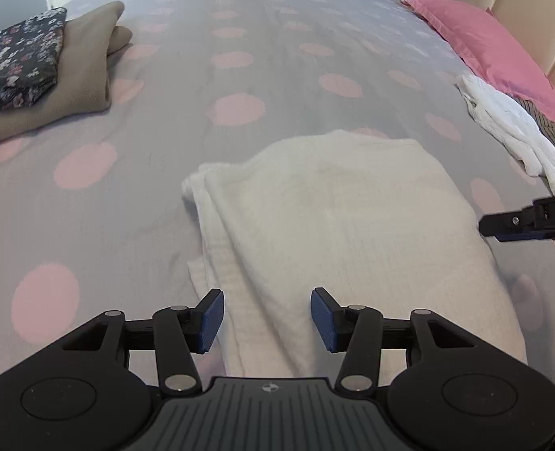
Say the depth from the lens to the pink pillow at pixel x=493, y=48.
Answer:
0.661 m
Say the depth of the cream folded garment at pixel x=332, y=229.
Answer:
0.206 m
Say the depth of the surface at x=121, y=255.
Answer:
0.219 m
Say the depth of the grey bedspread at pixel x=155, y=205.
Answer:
0.250 m
